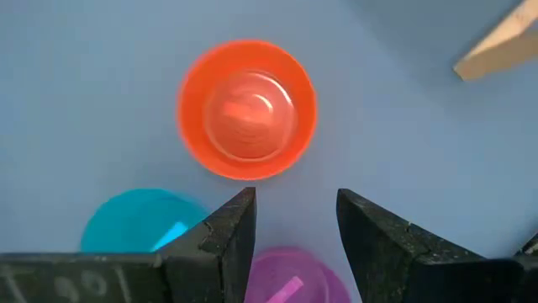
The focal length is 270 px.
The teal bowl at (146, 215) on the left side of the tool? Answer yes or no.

yes

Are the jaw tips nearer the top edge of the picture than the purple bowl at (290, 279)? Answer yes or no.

Yes.

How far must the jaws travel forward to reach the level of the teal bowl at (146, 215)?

In the pointing direction, the distance still to close between the jaws and the teal bowl at (146, 215) is 12.2 cm.

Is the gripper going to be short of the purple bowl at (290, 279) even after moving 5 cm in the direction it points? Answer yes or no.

yes

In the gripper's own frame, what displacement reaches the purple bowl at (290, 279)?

Using the gripper's own axes, the move from the fingertips to the purple bowl at (290, 279) is 0.8 cm to the right, 15.0 cm down and 10.6 cm forward.

